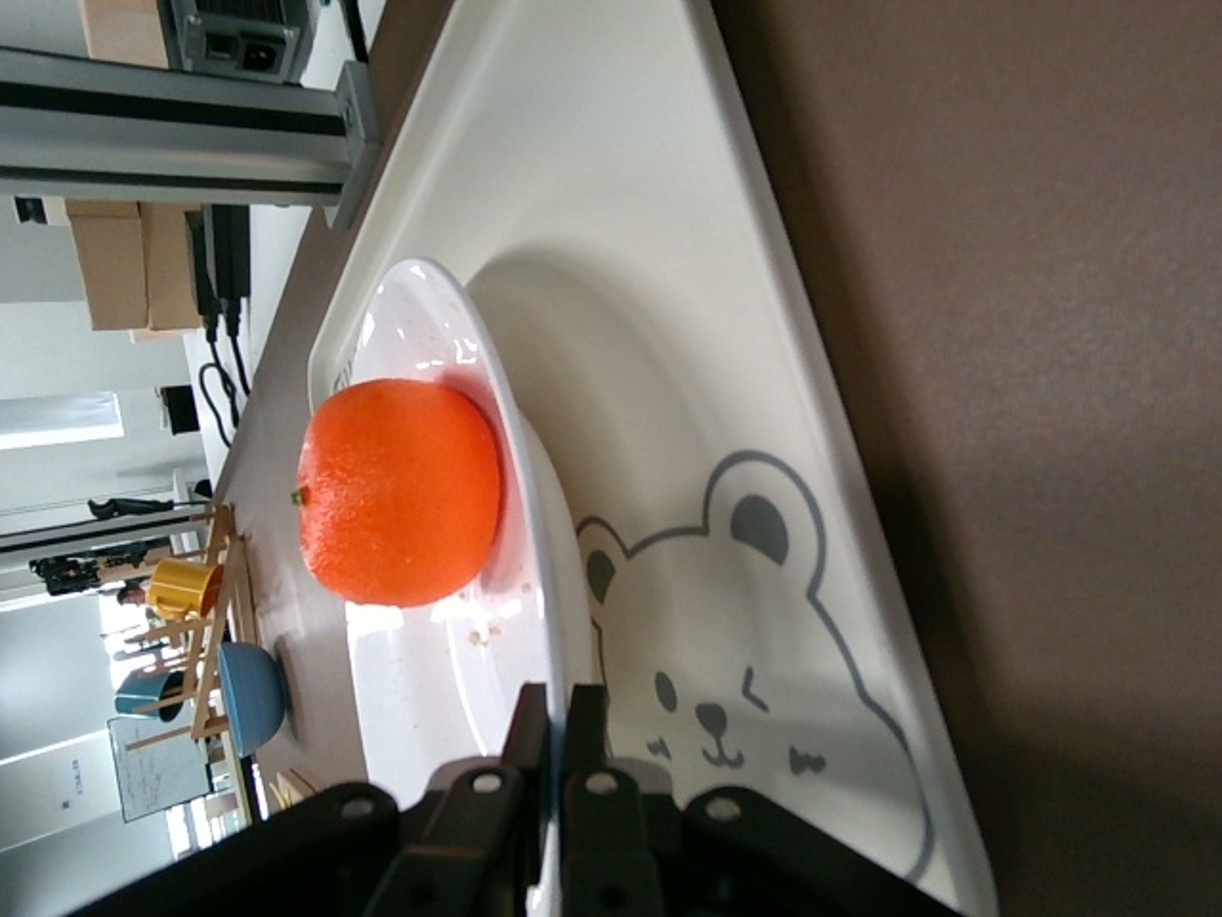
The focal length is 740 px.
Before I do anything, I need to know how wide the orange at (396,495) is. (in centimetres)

Around 5.6 centimetres across.

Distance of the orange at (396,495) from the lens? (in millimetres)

198 millimetres, roughly.

